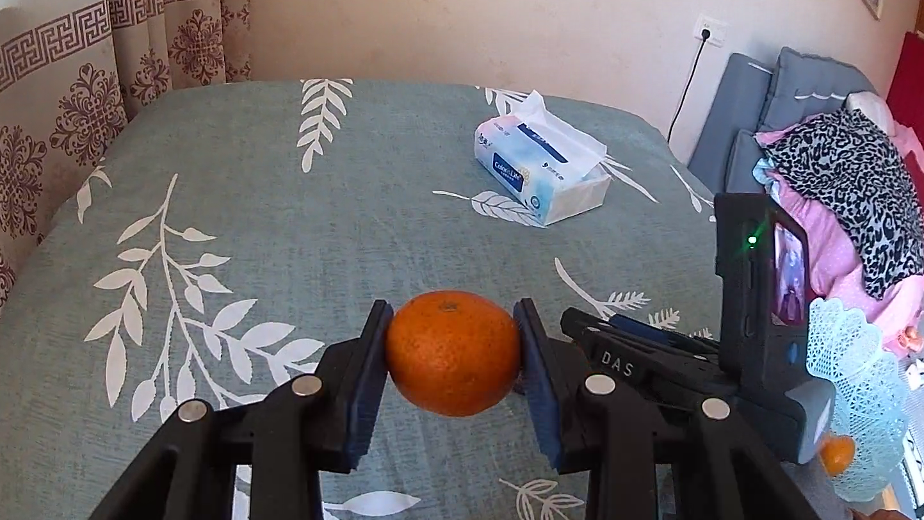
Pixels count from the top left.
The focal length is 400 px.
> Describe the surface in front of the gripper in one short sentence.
It is a grey-green fabric-covered surface with a pale leaf pattern.
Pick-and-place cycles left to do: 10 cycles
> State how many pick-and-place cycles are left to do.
10 cycles
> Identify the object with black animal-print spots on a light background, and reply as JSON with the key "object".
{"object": "leopard-print fabric"}
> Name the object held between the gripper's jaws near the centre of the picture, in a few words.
An orange citrus fruit
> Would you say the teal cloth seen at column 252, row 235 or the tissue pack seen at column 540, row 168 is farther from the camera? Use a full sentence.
Ranking the teal cloth seen at column 252, row 235 and the tissue pack seen at column 540, row 168 by depth, the farther comes out as the tissue pack.
